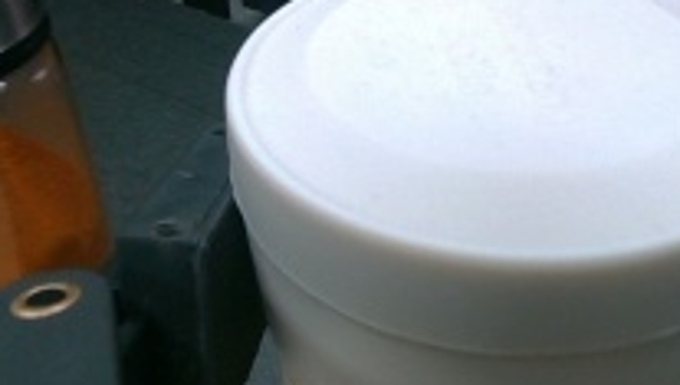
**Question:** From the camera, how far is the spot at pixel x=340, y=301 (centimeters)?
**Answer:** 6.5 centimeters

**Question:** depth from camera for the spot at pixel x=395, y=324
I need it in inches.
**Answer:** 2.5 inches

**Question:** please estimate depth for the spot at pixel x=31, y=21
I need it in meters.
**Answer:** 0.181 meters

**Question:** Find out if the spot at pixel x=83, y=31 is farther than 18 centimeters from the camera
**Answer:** yes

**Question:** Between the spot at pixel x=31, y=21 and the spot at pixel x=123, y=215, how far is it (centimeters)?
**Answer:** 9.9 centimeters

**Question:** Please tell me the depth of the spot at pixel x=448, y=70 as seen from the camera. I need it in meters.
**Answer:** 0.072 meters

